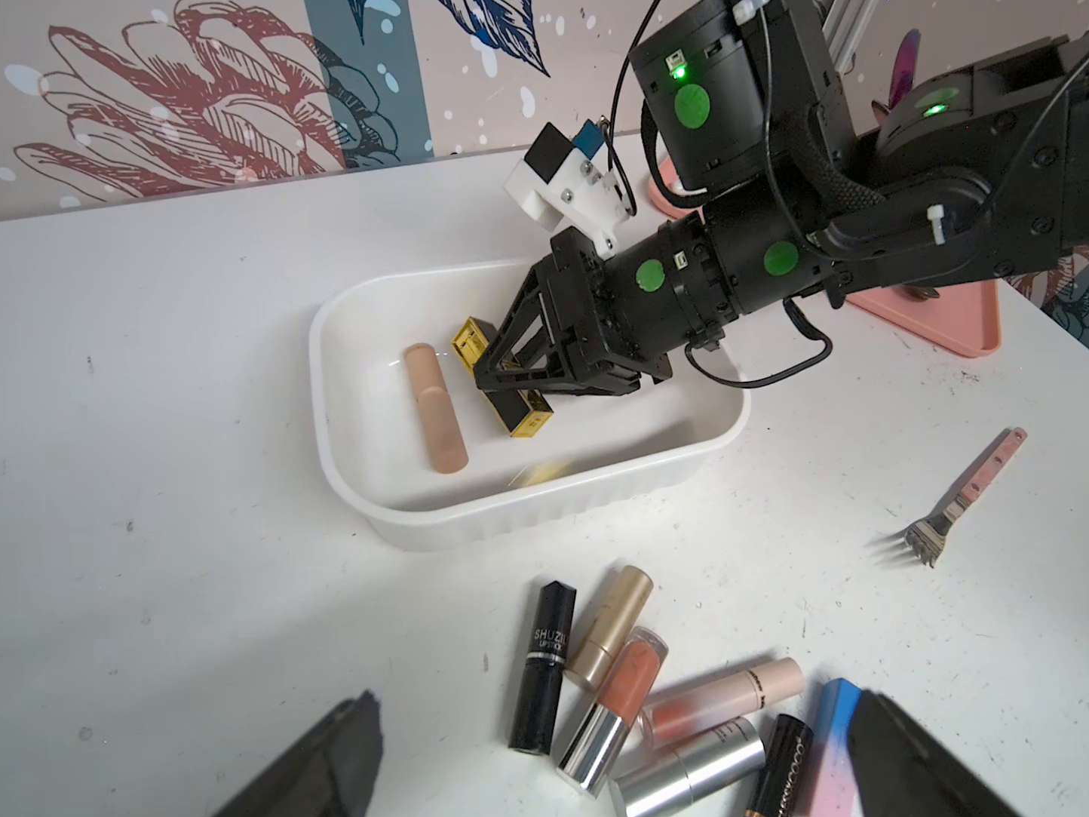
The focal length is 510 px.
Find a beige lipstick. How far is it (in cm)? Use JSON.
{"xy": [437, 407], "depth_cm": 32.2}
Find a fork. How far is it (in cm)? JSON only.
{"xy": [951, 504], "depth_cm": 38.1}
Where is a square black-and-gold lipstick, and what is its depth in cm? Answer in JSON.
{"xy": [528, 415], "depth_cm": 30.3}
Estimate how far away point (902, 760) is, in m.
0.08
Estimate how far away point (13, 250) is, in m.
0.35
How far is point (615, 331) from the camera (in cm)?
25.2
